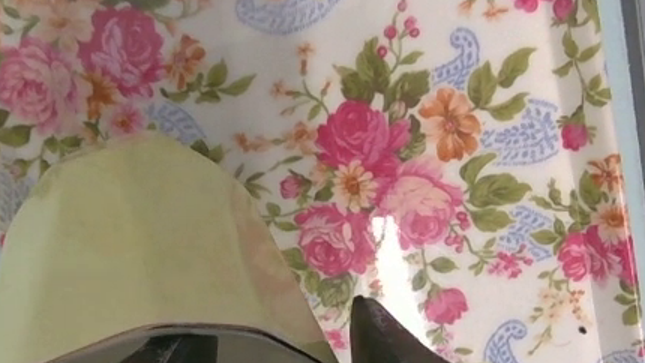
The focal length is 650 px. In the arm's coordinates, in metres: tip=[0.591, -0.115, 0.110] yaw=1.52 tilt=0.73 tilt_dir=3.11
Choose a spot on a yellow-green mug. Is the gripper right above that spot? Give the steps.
Yellow-green mug: pixel (125, 248)
Going straight down, the gripper lands at: (283, 309)
Error right in the image ≈ -0.036 m
Error up in the image ≈ 0.014 m
Image right, in the arm's axes = (cos(yaw), sin(yaw)) = (cos(1.52), sin(1.52)) = (0.051, 0.999)
Image up, in the arm's axes = (-sin(yaw), cos(yaw)) = (-0.999, 0.051)
Move = error right · image right + error up · image up = -0.036 · (0.051, 0.999) + 0.014 · (-0.999, 0.051) = (-0.016, -0.035) m
Target = tip + move = (0.591, -0.115) + (-0.016, -0.035) = (0.575, -0.150) m
Length of the move = √((-0.016)² + (-0.035)²) = 0.038 m
Lined up (within 0.02 m)? 0.038 ≥ 0.02, so no
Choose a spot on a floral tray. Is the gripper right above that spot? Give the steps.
Floral tray: pixel (485, 53)
Going straight down, the gripper lands at: (283, 309)
Error right in the image ≈ 0.068 m
Error up in the image ≈ 0.068 m
Image right, in the arm's axes = (cos(yaw), sin(yaw)) = (cos(1.52), sin(1.52)) = (0.051, 0.999)
Image up, in the arm's axes = (-sin(yaw), cos(yaw)) = (-0.999, 0.051)
Move = error right · image right + error up · image up = 0.068 · (0.051, 0.999) + 0.068 · (-0.999, 0.051) = (-0.064, 0.071) m
Target = tip + move = (0.591, -0.115) + (-0.064, 0.071) = (0.527, -0.044) m
Length of the move = √((-0.064)² + 0.071²) = 0.096 m
Lined up (within 0.02 m)? 0.096 ≥ 0.02, so no
